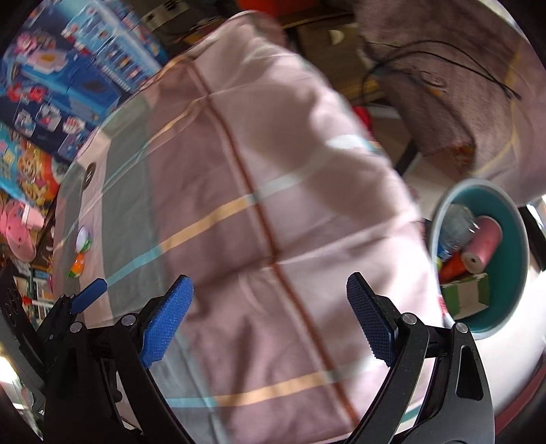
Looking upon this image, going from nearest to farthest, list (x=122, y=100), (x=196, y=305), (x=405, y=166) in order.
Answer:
1. (x=196, y=305)
2. (x=122, y=100)
3. (x=405, y=166)

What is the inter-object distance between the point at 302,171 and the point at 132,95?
17.78 inches

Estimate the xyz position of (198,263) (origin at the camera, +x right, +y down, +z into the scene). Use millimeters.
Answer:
(-81, 49, 223)

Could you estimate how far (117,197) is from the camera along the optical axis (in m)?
0.311

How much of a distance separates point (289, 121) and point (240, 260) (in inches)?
6.09

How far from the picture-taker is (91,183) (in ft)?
1.246

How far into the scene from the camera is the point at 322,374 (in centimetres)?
15.2

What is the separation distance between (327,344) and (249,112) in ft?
0.883

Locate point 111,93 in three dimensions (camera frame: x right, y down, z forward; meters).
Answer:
(-0.368, -0.294, 0.311)

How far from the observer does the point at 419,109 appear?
251mm

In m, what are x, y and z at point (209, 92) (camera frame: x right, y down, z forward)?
(-0.102, -0.214, 0.295)

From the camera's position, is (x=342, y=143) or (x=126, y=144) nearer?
(x=342, y=143)

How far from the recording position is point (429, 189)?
582 mm

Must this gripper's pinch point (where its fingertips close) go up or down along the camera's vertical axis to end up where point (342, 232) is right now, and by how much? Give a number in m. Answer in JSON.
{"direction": "up", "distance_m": 0.026}

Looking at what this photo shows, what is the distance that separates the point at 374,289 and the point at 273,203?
0.127 m

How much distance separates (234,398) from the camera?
16.4 cm

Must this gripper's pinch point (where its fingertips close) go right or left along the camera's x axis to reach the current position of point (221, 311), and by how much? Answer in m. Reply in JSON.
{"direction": "left", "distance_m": 0.050}

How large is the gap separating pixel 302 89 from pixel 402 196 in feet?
0.497

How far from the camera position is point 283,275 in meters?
0.175

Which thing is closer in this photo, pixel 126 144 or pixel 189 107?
pixel 189 107

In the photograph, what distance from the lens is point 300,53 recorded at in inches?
16.19

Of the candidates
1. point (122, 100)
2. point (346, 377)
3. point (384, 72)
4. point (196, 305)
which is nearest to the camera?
point (346, 377)

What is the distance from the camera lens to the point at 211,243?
0.736 feet

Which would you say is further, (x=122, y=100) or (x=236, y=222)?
(x=122, y=100)

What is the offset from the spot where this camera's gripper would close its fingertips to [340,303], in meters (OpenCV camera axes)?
(0.057, 0.033, 0.030)

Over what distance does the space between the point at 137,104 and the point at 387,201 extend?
52.6 centimetres

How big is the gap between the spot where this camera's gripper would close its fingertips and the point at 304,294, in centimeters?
5.6
